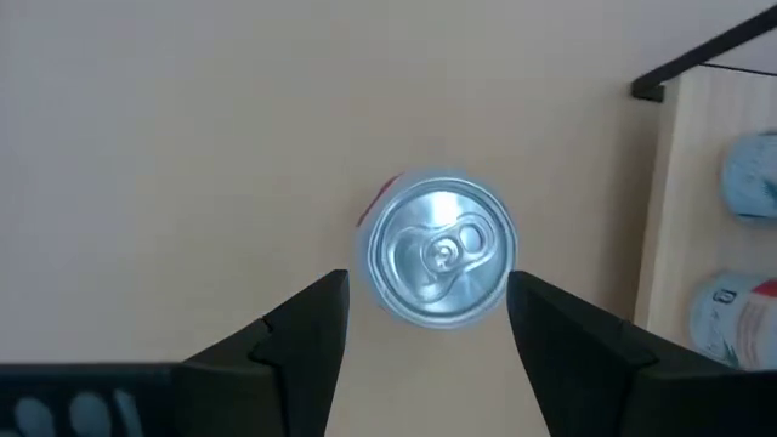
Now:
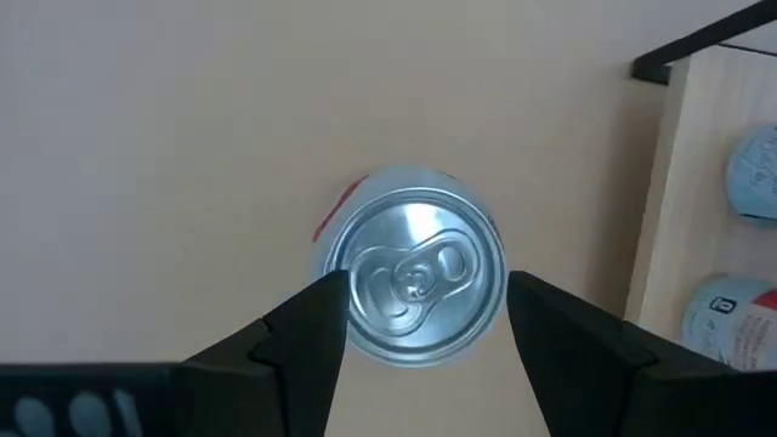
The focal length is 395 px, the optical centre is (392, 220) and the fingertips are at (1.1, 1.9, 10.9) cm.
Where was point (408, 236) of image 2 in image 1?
[436, 218]
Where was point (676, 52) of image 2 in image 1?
[668, 73]
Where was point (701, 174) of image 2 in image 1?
[697, 179]
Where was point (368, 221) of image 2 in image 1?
[402, 207]
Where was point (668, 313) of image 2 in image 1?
[675, 305]
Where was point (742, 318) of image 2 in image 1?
[742, 306]
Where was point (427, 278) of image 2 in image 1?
[452, 253]
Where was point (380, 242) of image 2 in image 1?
[413, 223]
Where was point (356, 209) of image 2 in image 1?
[393, 197]
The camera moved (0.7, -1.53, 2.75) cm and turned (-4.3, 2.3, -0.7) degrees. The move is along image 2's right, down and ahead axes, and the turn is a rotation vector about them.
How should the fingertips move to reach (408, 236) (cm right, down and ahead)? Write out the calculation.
In image 1: (436, 218)
Lens distortion: small
Corrected for the turn = (436, 218) rotated by (4.3, -2.3, 0.7) degrees = (420, 189)
Disparity in y = 189 - 236 = -47 px
Pixels from centre = 189 - 220 = -31 px
Depth = (focal length * move down - pixels from centre * move ahead) / disparity = (395 * (-1.53) - (-31) * 2.75) / (-47) = (-604.35 - (-85.25)) / (-47) = -519.1 / (-47) = 11.0 cm
Right of the camera = (x - centre x) * depth / focal length = (408 - 392) * 11.0 / 395 = 0.4 cm
Down from the camera = (y - centre y) * depth / focal length = (236 - 220) * 11.0 / 395 = 0.4 cm
Offset = (right, down, depth) - fingertips = (0.4, 0.4, 11.0) - (1.1, 1.9, 10.9) = (-0.7, -1.5, 0.1) cm
If I closed now, would that point be between the fingertips? maybe
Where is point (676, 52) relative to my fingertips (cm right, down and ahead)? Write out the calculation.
In image 1: (668, 73)
Lens distortion: small
Corrected for the turn = (668, 73) rotated by (4.3, -2.3, 0.7) degrees = (655, 46)
Disparity in x = 655 - 676 = -21 px
Pixels from centre = 655 - 392 = 263 px
Depth = (focal length * move right - pixels from centre * move ahead) / disparity = (395 * 0.7 - 263 * 2.75) / (-21) = (276.5 - 723.25) / (-21) = -446.75 / (-21) = 21.3 cm
Right of the camera: about 15.6 cm
Down from the camera: about -9.2 cm
Offset = (right, down, depth) - fingertips = (15.6, -9.2, 21.3) - (1.1, 1.9, 10.9) = (14.5, -11.1, 10.4) cm
If I closed now, would that point be between the fingertips? no
